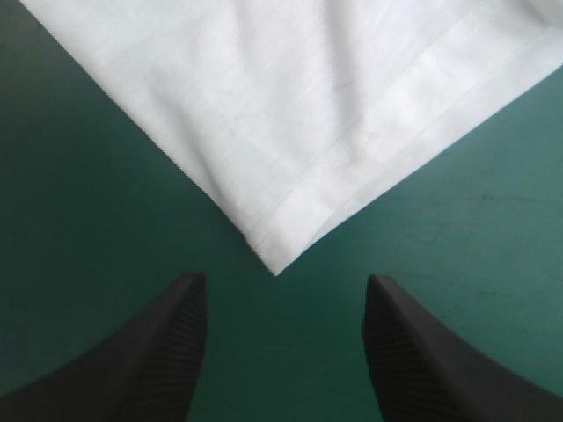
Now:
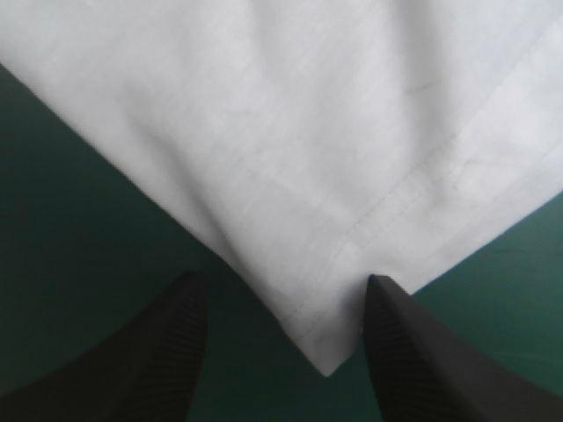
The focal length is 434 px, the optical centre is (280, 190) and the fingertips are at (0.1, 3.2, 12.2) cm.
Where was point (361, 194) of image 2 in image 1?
[305, 154]
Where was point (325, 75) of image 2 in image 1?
[282, 73]
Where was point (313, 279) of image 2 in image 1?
[269, 206]
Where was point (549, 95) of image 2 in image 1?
[422, 95]
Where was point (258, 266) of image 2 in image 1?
[230, 193]
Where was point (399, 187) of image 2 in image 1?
[329, 150]
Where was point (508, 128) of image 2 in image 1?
[397, 114]
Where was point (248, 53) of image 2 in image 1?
[233, 55]
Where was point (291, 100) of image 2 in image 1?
[260, 88]
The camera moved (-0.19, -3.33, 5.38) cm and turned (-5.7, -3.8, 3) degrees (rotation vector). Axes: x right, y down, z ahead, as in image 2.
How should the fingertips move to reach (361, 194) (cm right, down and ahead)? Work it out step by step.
In image 1: (305, 154)
Lens distortion: small
Corrected for the turn = (305, 154) rotated by (5.7, 3.8, -3) degrees = (331, 108)
Shift in y = 108 − 194 = -86 px
Pixels from centre = 108 − 190 = -82 px
Depth = (focal length × move down − pixels from centre × move ahead) ÷ shift = (434 × (-3.33) − (-82) × 5.38) ÷ (-86) = (-1445.22 − (-441.16)) ÷ (-86) = -1004.06 ÷ (-86) = 11.7 cm
Right of the camera = (x − centre x) × depth ÷ focal length = (361 − 280) × 11.7 ÷ 434 = 2.2 cm
Down from the camera = (y − centre y) × depth ÷ focal length = (194 − 190) × 11.7 ÷ 434 = 0.1 cm
From the fingertips = (right, down, depth) − fingertips = (2.2, 0.1, 11.7) − (0.1, 3.2, 12.2) = (2.1, -3.1, -0.5) cm
Between the fingers? no
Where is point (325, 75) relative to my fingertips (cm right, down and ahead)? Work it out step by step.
In image 1: (282, 73)
Lens distortion: small
Corrected for the turn = (282, 73) rotated by (5.7, 3.8, -3) degrees = (304, 24)
Shift in y = 24 − 75 = -51 px
Pixels from centre = 24 − 190 = -166 px
Depth = (focal length × move down − pixels from centre × move ahead) ÷ shift = (434 × (-3.33) − (-166) × 5.38) ÷ (-51) = (-1445.22 − (-893.08)) ÷ (-51) = -552.14 ÷ (-51) = 10.8 cm
Right of the camera = (x − centre x) × depth ÷ focal length = (325 − 280) × 10.8 ÷ 434 = 1.1 cm
Down from the camera = (y − centre y) × depth ÷ focal length = (75 − 190) × 10.8 ÷ 434 = -2.9 cm
From the fingertips = (right, down, depth) − fingertips = (1.1, -2.9, 10.8) − (0.1, 3.2, 12.2) = (1.0, -6.1, -1.4) cm
Between the fingers? no
